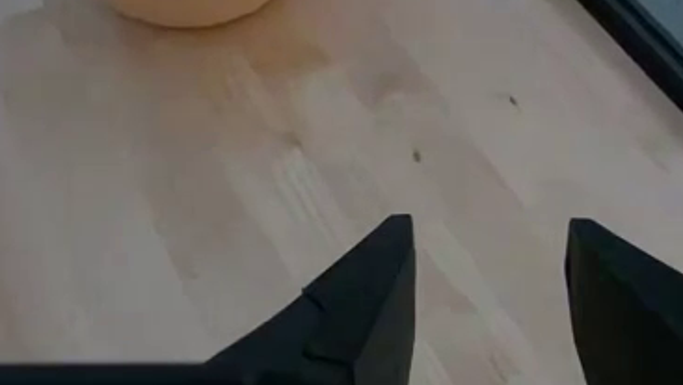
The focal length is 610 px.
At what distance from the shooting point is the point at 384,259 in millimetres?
88

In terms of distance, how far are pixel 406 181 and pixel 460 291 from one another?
6.7 cm

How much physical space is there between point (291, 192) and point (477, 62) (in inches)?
5.61

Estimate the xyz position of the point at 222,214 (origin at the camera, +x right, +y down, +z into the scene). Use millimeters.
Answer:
(-61, 11, 332)

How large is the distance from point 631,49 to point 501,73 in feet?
0.297

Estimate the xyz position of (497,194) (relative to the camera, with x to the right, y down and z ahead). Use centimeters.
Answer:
(8.8, 0.1, 33.3)

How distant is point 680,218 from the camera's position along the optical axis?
32.5 cm

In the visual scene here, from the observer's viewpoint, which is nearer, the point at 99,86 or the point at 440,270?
the point at 440,270

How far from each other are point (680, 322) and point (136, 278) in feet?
0.956

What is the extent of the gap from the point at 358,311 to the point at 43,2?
1.289 feet

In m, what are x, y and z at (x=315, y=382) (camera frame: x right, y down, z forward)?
(-0.002, 0.016, 0.054)

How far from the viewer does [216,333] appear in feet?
1.009

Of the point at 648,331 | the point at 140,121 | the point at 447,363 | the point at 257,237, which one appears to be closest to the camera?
the point at 648,331

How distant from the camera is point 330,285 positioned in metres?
0.081

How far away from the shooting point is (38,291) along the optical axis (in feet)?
1.044

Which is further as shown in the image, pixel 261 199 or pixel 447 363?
pixel 261 199

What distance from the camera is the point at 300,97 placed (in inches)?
14.23

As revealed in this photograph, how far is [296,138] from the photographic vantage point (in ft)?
1.149

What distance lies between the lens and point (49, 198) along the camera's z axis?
1.110ft

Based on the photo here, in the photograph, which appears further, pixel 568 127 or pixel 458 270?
pixel 568 127

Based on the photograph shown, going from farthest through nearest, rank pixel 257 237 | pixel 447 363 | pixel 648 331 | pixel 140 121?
pixel 140 121, pixel 257 237, pixel 447 363, pixel 648 331

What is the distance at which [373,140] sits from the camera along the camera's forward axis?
0.349m

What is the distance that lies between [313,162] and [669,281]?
0.277m
